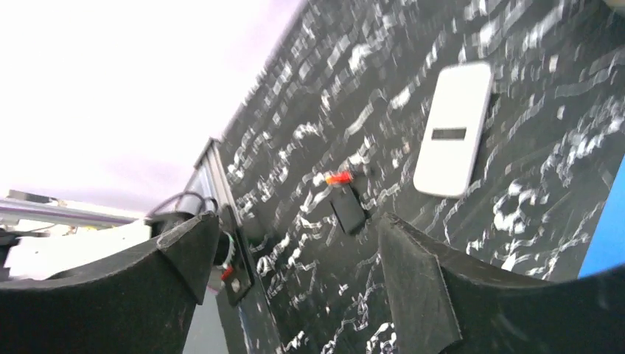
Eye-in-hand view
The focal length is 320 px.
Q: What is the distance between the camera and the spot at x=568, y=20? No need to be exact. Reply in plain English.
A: Measured from the camera, the spot at x=568, y=20 is 28 centimeters away.
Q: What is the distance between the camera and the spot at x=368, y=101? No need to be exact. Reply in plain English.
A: Measured from the camera, the spot at x=368, y=101 is 44 centimeters away.
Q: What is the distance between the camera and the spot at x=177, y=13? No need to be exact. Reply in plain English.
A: Measured from the camera, the spot at x=177, y=13 is 60 centimeters away.
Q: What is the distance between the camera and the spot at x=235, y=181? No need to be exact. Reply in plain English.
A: Measured from the camera, the spot at x=235, y=181 is 66 centimeters away.
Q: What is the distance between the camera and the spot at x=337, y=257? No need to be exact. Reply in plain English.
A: Measured from the camera, the spot at x=337, y=257 is 40 centimeters away.
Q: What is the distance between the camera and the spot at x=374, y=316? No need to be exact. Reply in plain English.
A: Measured from the camera, the spot at x=374, y=316 is 34 centimeters away.
